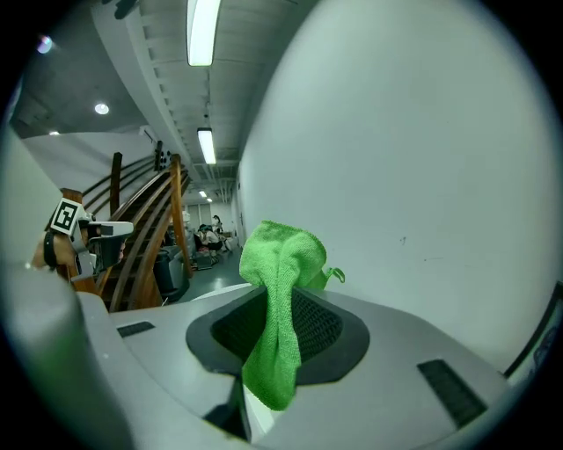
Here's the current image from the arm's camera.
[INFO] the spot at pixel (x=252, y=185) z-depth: 1.65 m
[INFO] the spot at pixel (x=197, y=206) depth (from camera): 3.55 m
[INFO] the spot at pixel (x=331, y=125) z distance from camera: 0.39 m
